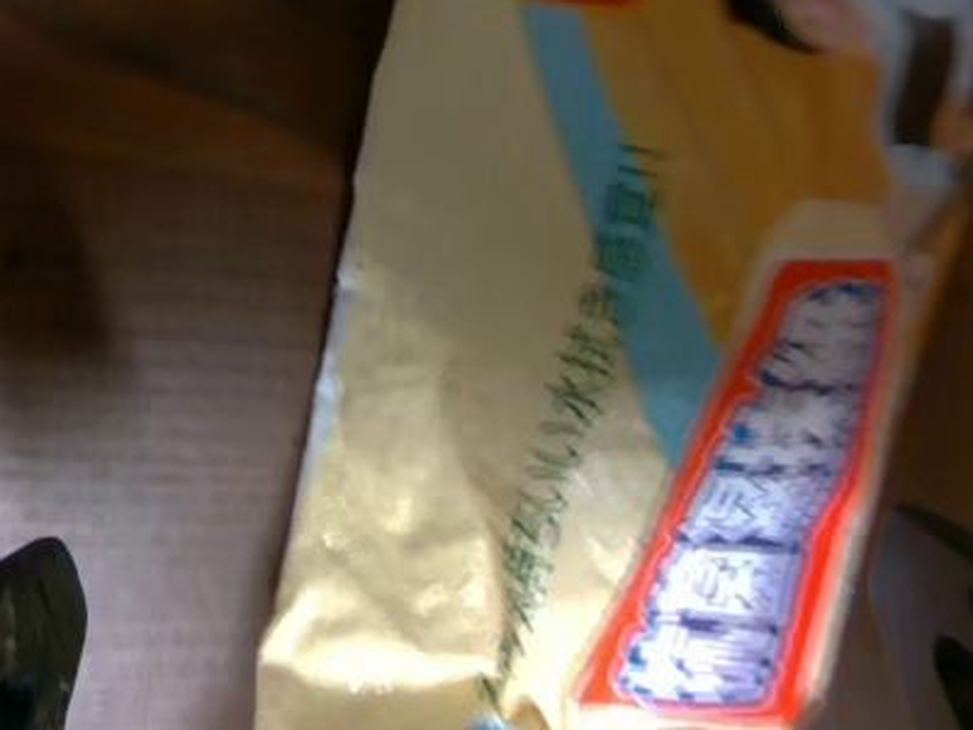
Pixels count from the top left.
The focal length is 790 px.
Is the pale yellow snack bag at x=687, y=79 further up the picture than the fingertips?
yes
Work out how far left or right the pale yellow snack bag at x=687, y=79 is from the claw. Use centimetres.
2.7 cm to the right
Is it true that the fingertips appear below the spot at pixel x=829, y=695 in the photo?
no
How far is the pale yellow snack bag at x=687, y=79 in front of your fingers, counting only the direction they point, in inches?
0.9 in
